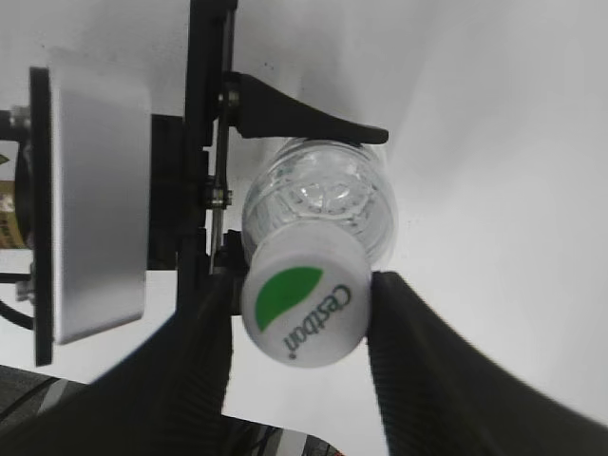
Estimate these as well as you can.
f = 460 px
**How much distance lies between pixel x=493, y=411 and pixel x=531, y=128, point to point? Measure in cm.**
A straight line from pixel x=493, y=411 to pixel x=531, y=128 would be 22.3 centimeters long.

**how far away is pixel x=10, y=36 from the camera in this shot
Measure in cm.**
The distance from the camera to pixel x=10, y=36 is 26.2 centimeters.

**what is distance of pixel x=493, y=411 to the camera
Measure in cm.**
Relative to the camera, pixel x=493, y=411 sits at a depth of 6.4 centimeters.

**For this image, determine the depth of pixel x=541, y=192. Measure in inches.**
In camera coordinates, pixel x=541, y=192 has a depth of 10.3 inches.

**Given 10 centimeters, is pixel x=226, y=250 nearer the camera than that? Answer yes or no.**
No.

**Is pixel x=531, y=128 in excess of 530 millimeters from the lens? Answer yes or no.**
No.

